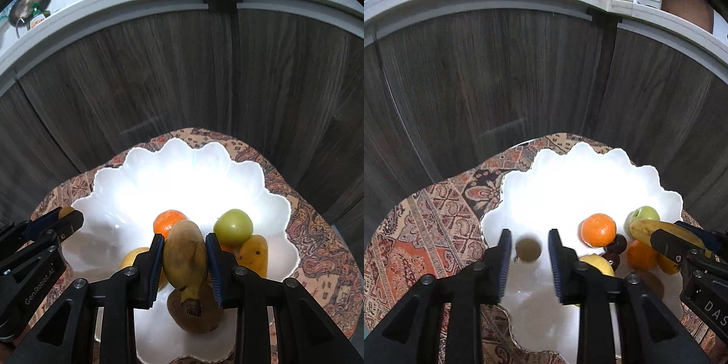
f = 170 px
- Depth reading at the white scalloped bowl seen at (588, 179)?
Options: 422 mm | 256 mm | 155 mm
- 256 mm
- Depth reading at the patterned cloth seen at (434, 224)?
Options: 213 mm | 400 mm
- 213 mm
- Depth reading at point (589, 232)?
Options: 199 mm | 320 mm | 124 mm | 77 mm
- 199 mm
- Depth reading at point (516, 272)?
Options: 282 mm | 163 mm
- 163 mm
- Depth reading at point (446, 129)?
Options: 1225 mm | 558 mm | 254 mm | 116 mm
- 254 mm
